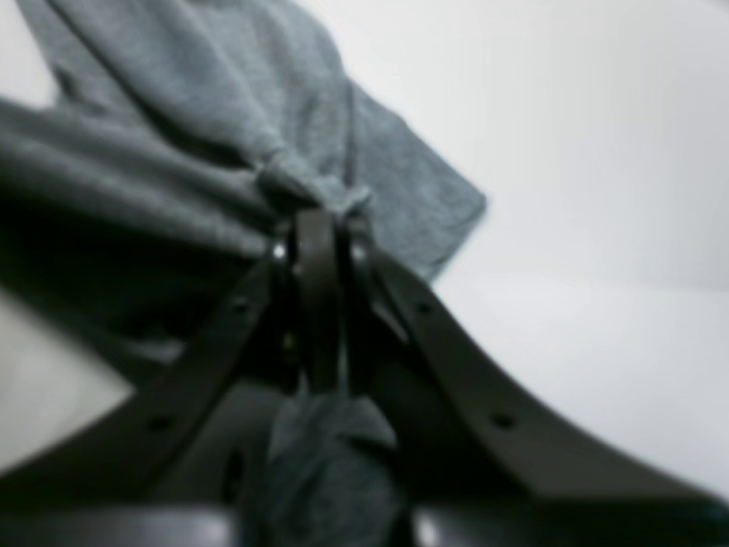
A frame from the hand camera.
range to the spot at pixel column 159, row 42 (inches): 8.2
the spot at pixel column 159, row 42 / the spot at pixel column 39, row 410 distance (inches): 7.1
the spot at pixel column 39, row 410 depth (from camera) (inches): 6.8
farther object (the spot at pixel column 571, row 130 | the spot at pixel column 15, row 146): spot at pixel column 571, row 130
lens-to-spot at pixel column 521, row 160 distance (inches): 10.7
measured depth of the spot at pixel column 41, row 81 (inches): 8.2
line length the spot at pixel column 94, row 188 to the spot at pixel column 521, row 160 (inches): 9.1
